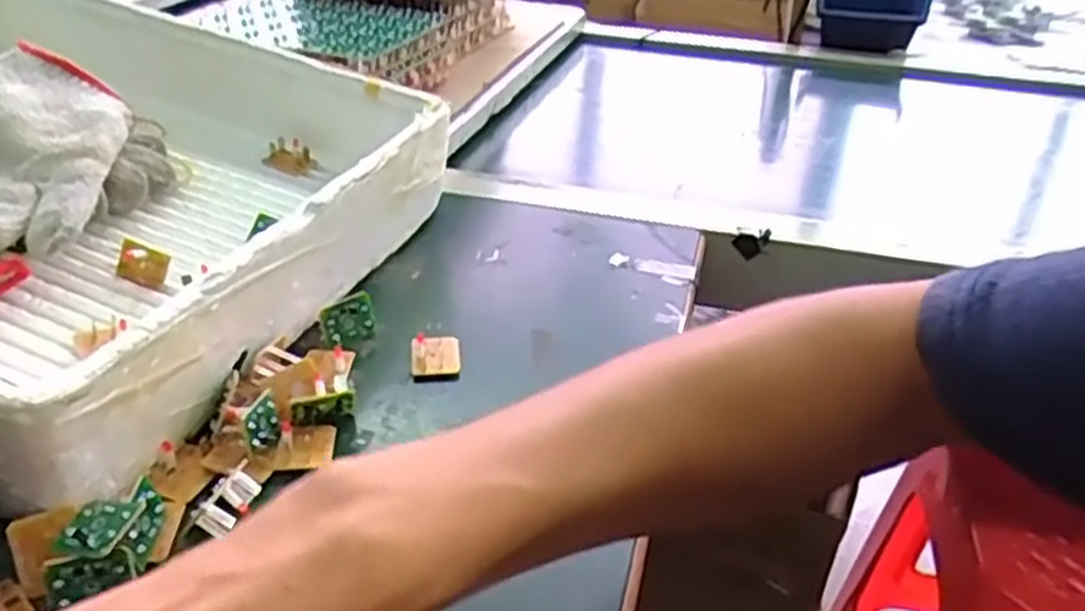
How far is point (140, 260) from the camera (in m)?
0.462
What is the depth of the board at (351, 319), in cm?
46.9
